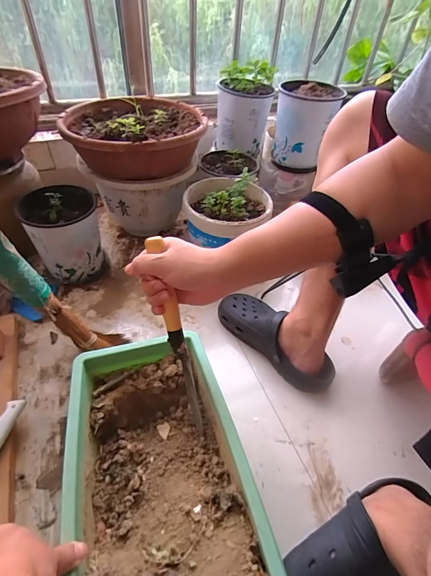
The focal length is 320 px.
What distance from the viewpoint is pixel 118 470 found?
0.42 metres

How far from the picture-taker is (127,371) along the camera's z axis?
48.6 centimetres

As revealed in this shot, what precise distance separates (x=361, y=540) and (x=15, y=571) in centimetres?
37.6

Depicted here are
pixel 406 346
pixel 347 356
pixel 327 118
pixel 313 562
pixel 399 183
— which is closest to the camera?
pixel 399 183

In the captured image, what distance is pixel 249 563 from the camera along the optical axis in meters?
0.32

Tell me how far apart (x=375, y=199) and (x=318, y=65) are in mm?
1009

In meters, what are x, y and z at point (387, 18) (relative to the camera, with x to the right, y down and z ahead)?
(0.544, -0.851, 1.000)

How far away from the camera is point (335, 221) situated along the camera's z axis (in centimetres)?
35.0

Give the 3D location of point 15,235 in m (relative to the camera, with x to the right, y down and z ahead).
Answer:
(-0.466, -0.122, 0.739)

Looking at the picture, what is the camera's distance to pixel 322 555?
0.39 meters

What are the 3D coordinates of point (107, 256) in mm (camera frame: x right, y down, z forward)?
(-284, -82, 830)

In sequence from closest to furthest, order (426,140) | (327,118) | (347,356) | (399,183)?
(426,140) < (399,183) < (347,356) < (327,118)

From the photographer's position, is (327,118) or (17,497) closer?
(17,497)

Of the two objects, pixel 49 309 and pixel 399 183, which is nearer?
pixel 399 183

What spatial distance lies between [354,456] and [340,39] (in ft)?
4.01

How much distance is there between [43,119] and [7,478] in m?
0.86

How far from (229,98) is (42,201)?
1.776 ft

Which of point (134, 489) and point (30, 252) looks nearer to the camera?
point (134, 489)

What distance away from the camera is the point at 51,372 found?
0.60 meters

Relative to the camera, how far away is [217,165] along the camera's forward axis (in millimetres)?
871

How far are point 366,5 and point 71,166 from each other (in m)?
1.04

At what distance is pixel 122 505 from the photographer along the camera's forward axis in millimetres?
399

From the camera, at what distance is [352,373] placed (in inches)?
25.48
